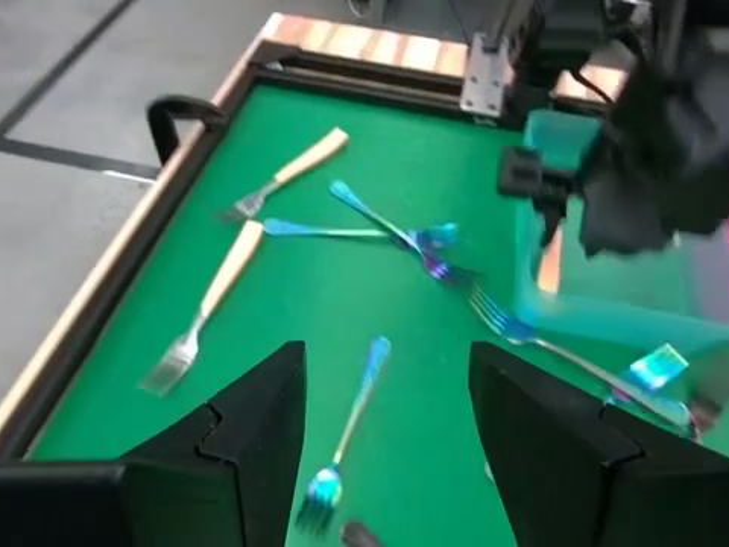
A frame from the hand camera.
> For my depth test, please say which of the spot at column 336, row 116 and the spot at column 706, row 379 is the farther object.
The spot at column 336, row 116 is more distant.
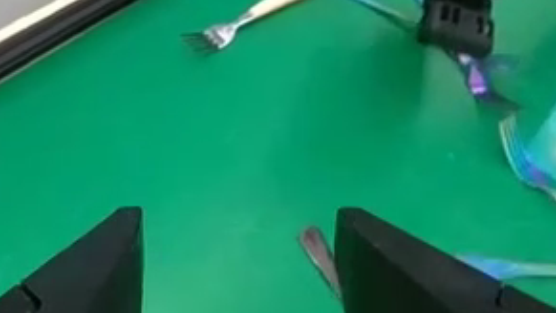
> For my depth test, please say which of the spot at column 470, row 0 and the spot at column 161, row 138 is the farther object.
The spot at column 470, row 0 is more distant.
